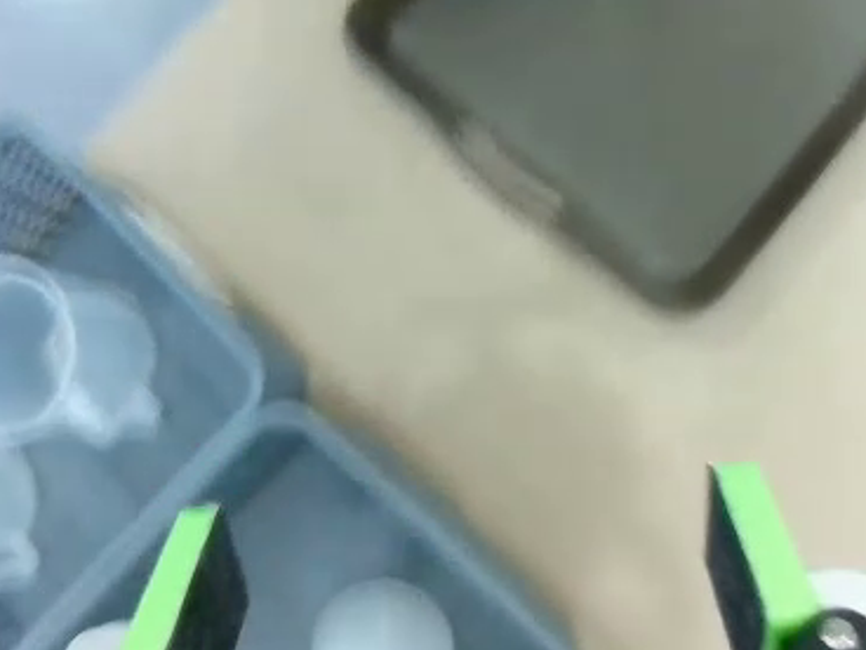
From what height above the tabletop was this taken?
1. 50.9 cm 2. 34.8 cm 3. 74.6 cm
1
